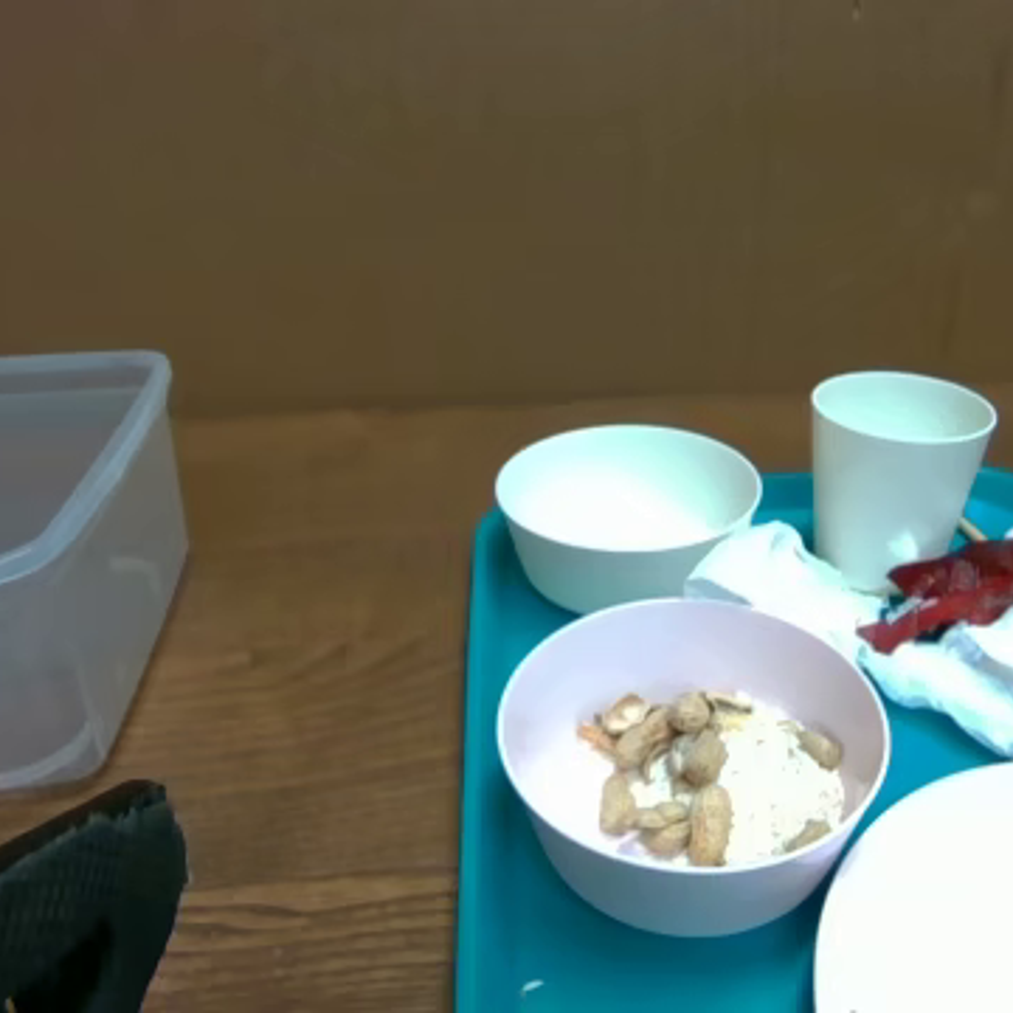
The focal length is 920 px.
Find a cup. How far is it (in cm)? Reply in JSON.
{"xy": [887, 460], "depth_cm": 37.5}
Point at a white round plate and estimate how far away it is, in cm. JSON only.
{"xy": [932, 938], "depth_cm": 26.2}
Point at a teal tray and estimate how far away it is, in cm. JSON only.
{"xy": [550, 958], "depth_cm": 26.2}
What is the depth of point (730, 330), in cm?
62.1
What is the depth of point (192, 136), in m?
0.52
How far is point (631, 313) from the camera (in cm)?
60.6
